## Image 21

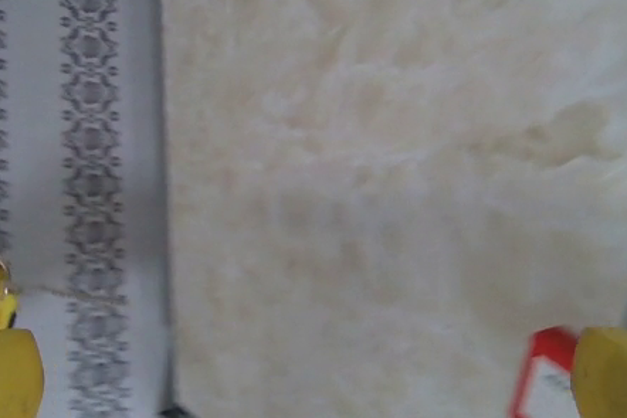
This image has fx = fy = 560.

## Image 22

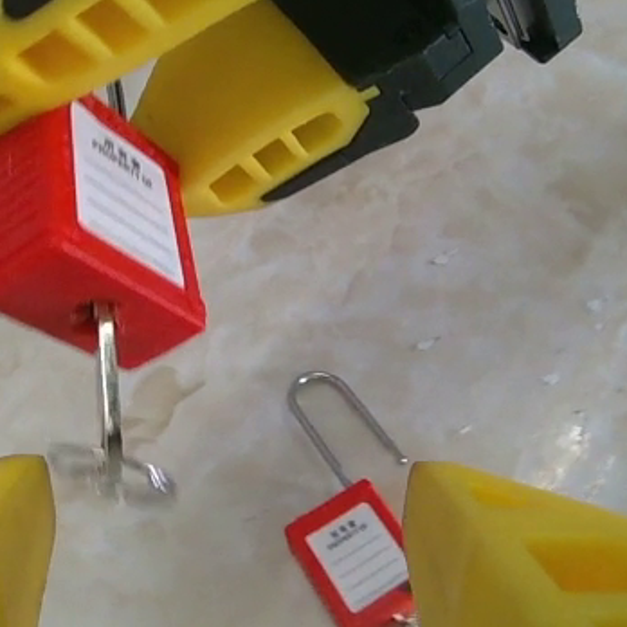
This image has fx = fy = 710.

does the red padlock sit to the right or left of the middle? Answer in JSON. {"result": "left"}
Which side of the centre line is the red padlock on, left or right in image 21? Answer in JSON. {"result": "right"}
